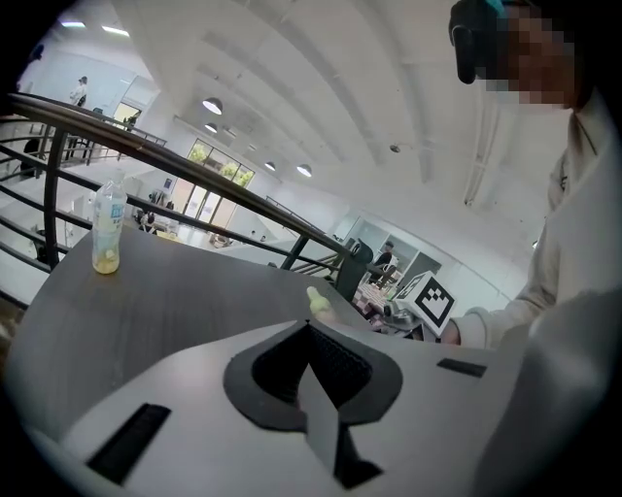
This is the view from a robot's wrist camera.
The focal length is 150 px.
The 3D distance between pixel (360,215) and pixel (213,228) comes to 16.7 feet.
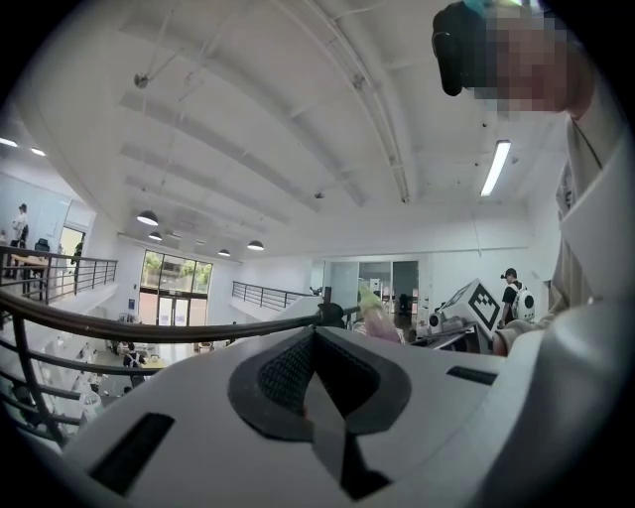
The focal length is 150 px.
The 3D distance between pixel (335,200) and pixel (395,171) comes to 6.0 feet.
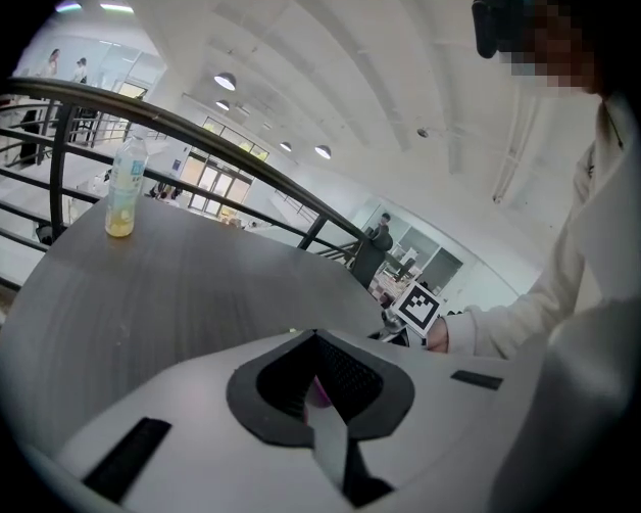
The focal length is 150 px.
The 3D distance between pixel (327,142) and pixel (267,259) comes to 19.9 feet.
